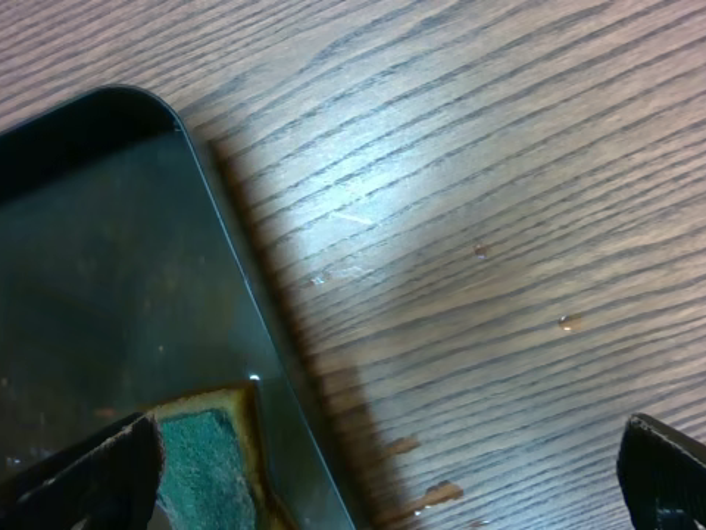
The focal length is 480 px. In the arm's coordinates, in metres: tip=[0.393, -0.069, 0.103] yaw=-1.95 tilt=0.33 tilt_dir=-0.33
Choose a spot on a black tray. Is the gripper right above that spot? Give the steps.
Black tray: pixel (100, 308)
Going straight down, the gripper lands at: (393, 319)
Gap right in the picture ~ -0.127 m
Gap up in the picture ~ 0.004 m
Picture right, in the arm's axes = (cos(yaw), sin(yaw)) = (cos(-1.95), sin(-1.95)) = (-0.370, -0.929)
Picture up, in the arm's axes = (-sin(yaw), cos(yaw)) = (0.929, -0.370)
Move = gap right * picture right + gap up * picture up = -0.127 * (-0.370, -0.929) + 0.004 * (0.929, -0.370) = (0.051, 0.117) m
Goal = tip + move = (0.393, -0.069) + (0.051, 0.117) = (0.444, 0.048) m
Distance to move = sqrt(0.051**2 + 0.117**2) = 0.128 m
Lined up (within 0.02 m)? 0.128 >= 0.02, so no
